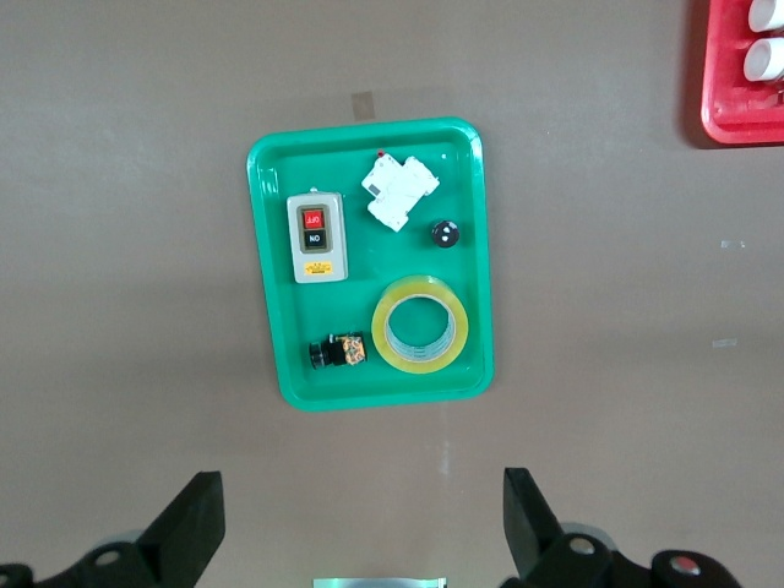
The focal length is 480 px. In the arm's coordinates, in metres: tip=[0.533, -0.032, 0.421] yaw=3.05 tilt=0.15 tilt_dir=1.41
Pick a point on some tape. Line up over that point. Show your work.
Tape: pixel (429, 358)
Spot straight below the gripper: (390, 268)
Error right in the image ≈ 0.044 m
Error up in the image ≈ -0.101 m
Image right, in the arm's axes = (cos(yaw), sin(yaw)) = (cos(3.05), sin(3.05)) = (-0.996, 0.091)
Image up, in the arm's axes = (-sin(yaw), cos(yaw)) = (-0.091, -0.996)
Move = error right · image right + error up · image up = 0.044 · (-0.996, 0.091) + (-0.101) · (-0.091, -0.996) = (-0.035, 0.105) m
New position = tip + move = (0.533, -0.032) + (-0.035, 0.105) = (0.498, 0.073) m
Length of the move = √((-0.035)² + 0.105²) = 0.111 m
Lined up to begin with (within 0.02 m)? 0.111 ≥ 0.02, so no
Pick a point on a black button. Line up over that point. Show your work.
Black button: pixel (314, 238)
Spot straight below the gripper: (390, 268)
Error right in the image ≈ -0.081 m
Error up in the image ≈ 0.045 m
Image right, in the arm's axes = (cos(yaw), sin(yaw)) = (cos(3.05), sin(3.05)) = (-0.996, 0.091)
Image up, in the arm's axes = (-sin(yaw), cos(yaw)) = (-0.091, -0.996)
Move = error right · image right + error up · image up = -0.081 · (-0.996, 0.091) + 0.045 · (-0.091, -0.996) = (0.077, -0.052) m
New position = tip + move = (0.533, -0.032) + (0.077, -0.052) = (0.610, -0.084) m
Length of the move = √(0.077² + (-0.052)²) = 0.093 m
Lined up to begin with (within 0.02 m)? 0.093 ≥ 0.02, so no
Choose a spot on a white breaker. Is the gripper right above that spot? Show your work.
White breaker: pixel (396, 184)
Spot straight below the gripper: (390, 268)
Error right in the image ≈ 0.010 m
Error up in the image ≈ 0.100 m
Image right, in the arm's axes = (cos(yaw), sin(yaw)) = (cos(3.05), sin(3.05)) = (-0.996, 0.091)
Image up, in the arm's axes = (-sin(yaw), cos(yaw)) = (-0.091, -0.996)
Move = error right · image right + error up · image up = 0.010 · (-0.996, 0.091) + 0.100 · (-0.091, -0.996) = (-0.019, -0.099) m
New position = tip + move = (0.533, -0.032) + (-0.019, -0.099) = (0.514, -0.131) m
Length of the move = √((-0.019)² + (-0.099)²) = 0.101 m
Lined up (within 0.02 m)? 0.101 ≥ 0.02, so no
